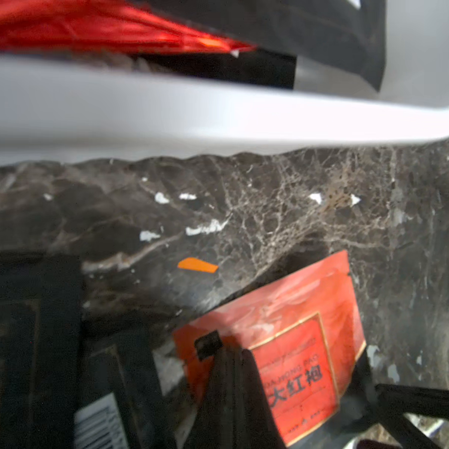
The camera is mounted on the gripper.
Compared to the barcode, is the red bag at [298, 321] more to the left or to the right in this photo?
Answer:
right
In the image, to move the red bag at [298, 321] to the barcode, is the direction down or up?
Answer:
down
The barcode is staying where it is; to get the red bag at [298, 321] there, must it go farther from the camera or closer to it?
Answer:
closer
